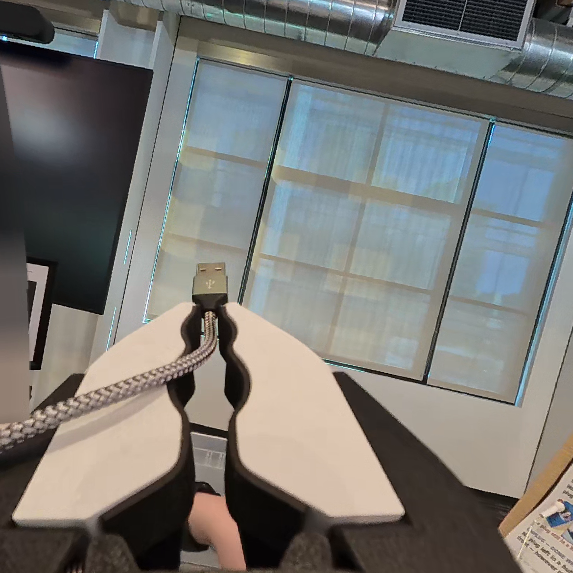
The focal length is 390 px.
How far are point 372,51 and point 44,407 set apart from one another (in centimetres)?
292.0

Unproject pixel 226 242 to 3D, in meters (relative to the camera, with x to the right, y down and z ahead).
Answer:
(-0.506, -0.319, 3.083)

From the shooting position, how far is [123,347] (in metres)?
0.10

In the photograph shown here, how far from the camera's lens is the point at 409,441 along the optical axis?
81mm

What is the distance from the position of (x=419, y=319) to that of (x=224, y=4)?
2.48 metres

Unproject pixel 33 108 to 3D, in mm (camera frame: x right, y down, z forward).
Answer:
(-988, -681, 1449)

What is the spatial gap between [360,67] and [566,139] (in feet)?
5.39

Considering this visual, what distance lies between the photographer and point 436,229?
10.970 ft

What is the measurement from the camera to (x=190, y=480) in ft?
0.24

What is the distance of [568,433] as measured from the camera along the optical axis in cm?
312.5

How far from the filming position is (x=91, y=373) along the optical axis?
0.283 feet

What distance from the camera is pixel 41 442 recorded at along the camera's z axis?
0.07 metres

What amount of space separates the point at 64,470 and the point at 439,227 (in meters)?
3.51

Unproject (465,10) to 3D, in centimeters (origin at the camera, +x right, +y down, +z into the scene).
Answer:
(86.2, -137.8, 240.1)

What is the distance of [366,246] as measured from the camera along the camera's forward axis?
10.677 ft

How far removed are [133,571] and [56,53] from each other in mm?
1913

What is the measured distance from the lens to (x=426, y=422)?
320.6cm
